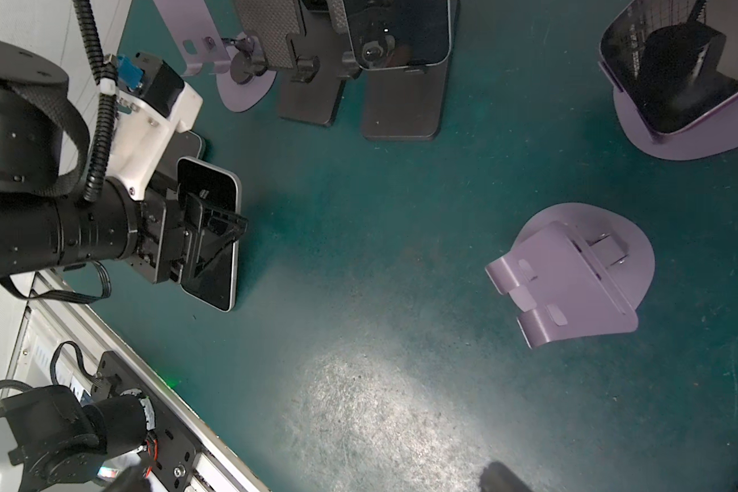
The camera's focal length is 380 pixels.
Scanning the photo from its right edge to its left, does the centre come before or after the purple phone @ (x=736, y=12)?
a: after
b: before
a

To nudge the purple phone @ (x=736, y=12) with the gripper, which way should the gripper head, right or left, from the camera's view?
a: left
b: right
b

